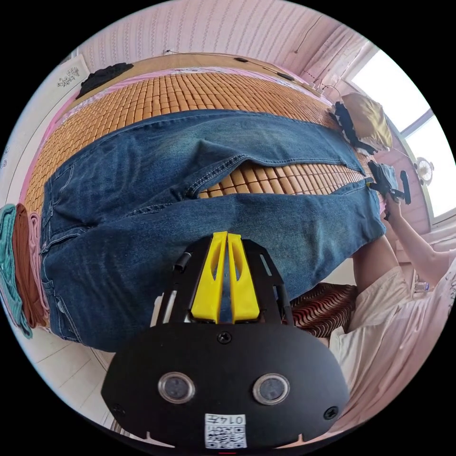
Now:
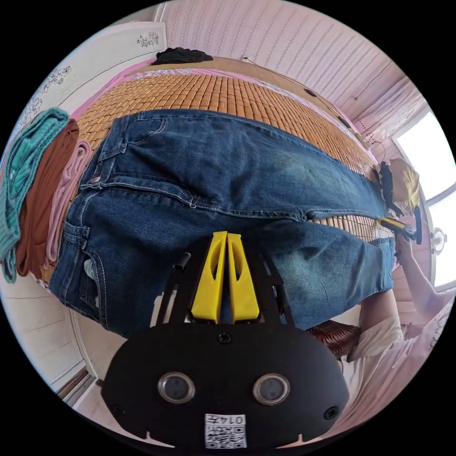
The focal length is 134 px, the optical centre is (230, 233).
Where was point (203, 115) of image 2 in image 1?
[97, 144]
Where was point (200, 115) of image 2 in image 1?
[95, 145]
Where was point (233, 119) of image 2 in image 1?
[122, 132]
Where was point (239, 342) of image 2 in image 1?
on the gripper
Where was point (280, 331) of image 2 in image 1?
on the gripper
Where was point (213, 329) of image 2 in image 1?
on the gripper
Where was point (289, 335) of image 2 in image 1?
on the gripper
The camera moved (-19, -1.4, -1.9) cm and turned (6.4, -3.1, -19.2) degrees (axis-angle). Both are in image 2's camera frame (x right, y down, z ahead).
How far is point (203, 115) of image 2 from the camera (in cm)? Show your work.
In image 1: (97, 144)
Lens distortion: too large to triangulate
Depth by eye ≈ 27.1 cm
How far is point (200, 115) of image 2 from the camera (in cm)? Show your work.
In image 1: (95, 145)
Lens distortion: too large to triangulate
Depth by eye ≈ 27.0 cm
